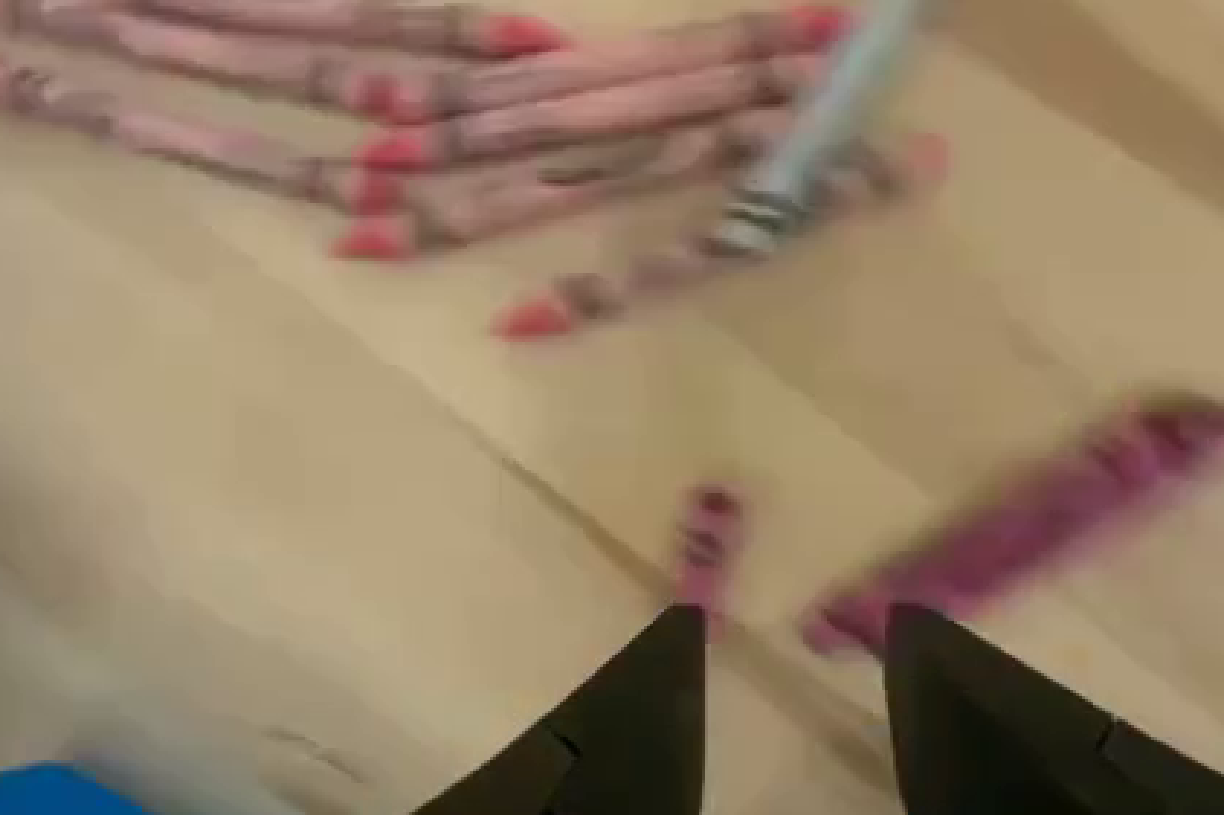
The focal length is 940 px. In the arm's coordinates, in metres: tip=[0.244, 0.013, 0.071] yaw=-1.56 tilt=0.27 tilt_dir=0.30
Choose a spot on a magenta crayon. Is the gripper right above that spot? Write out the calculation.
Magenta crayon: pixel (1158, 451)
Where the gripper would land: (798, 523)
Offset right in the image: about 0.071 m
Offset up in the image: about 0.015 m
Image right, in the arm's axes = (cos(yaw), sin(yaw)) = (cos(-1.56), sin(-1.56)) = (0.011, -1.000)
Image up, in the arm's axes = (-sin(yaw), cos(yaw)) = (1.000, 0.011)
Move = offset right * image right + offset up * image up = 0.071 * (0.011, -1.000) + 0.015 * (1.000, 0.011) = (0.016, -0.071) m
Goal = tip + move = (0.244, 0.013) + (0.016, -0.071) = (0.260, -0.058) m
Length of the move = sqrt(0.016^2 + (-0.071)^2) = 0.073 m
Lined up (within 0.02 m)? 0.073 >= 0.02, so no
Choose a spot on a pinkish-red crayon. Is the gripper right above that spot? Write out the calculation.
Pinkish-red crayon: pixel (242, 155)
Where the gripper would land: (798, 523)
Offset right in the image: about -0.113 m
Offset up in the image: about 0.074 m
Image right, in the arm's axes = (cos(yaw), sin(yaw)) = (cos(-1.56), sin(-1.56)) = (0.011, -1.000)
Image up, in the arm's axes = (-sin(yaw), cos(yaw)) = (1.000, 0.011)
Move = offset right * image right + offset up * image up = -0.113 * (0.011, -1.000) + 0.074 * (1.000, 0.011) = (0.073, 0.114) m
Goal = tip + move = (0.244, 0.013) + (0.073, 0.114) = (0.317, 0.127) m
Length of the move = sqrt(0.073^2 + 0.114^2) = 0.135 m
Lined up (within 0.02 m)? 0.135 >= 0.02, so no
